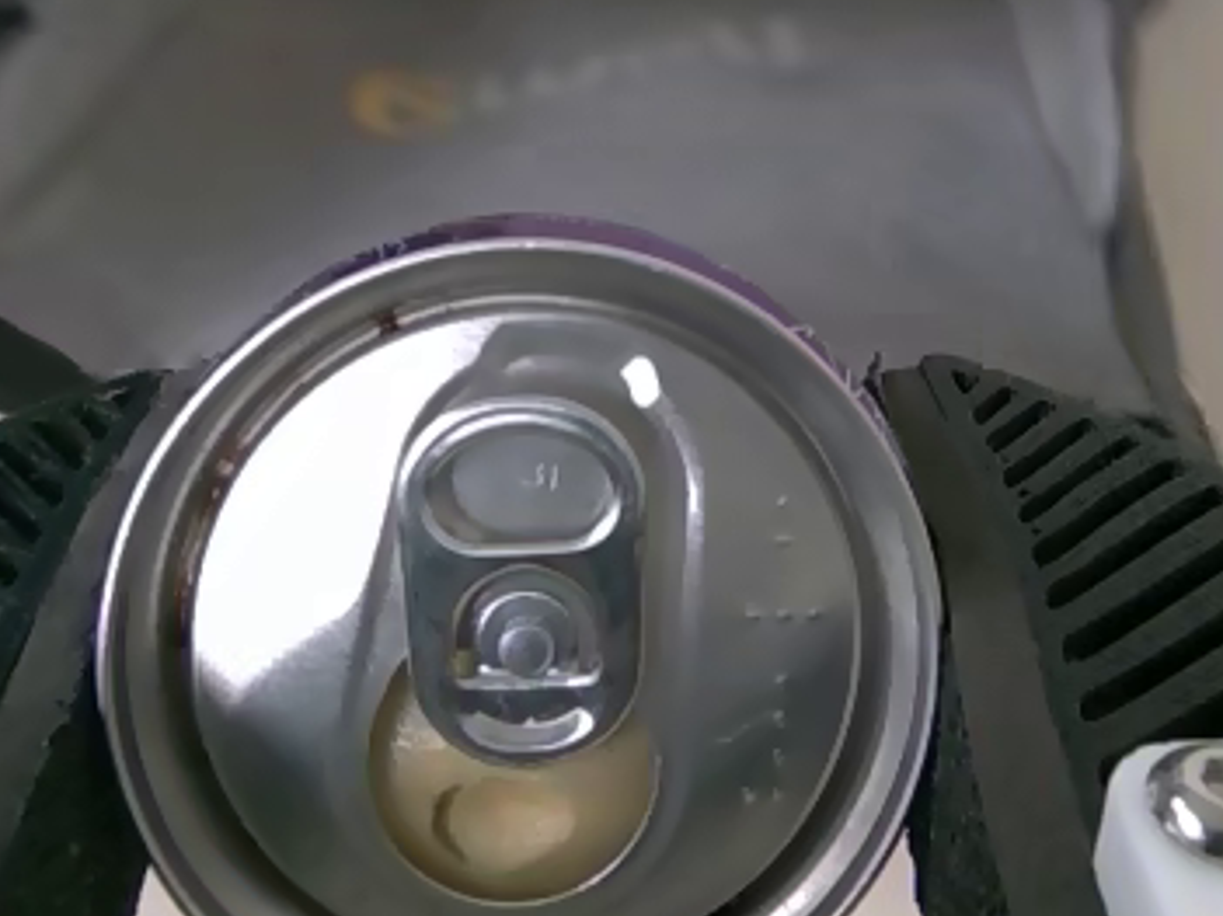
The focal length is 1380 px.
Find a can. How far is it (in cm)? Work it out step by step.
Pixel: (520, 625)
Edges: (127, 787), (915, 506)
Size in the image = √((915 − 127)² + (787 − 506)²) = 837 px
Actual size ≈ 5.3 cm
Distance from the camera = focal length × actual size ÷ size in the image = 1380 × 5.3 ÷ 837 = 8.7 cm
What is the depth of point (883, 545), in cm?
8.9
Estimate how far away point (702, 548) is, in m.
0.089
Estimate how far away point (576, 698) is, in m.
0.085
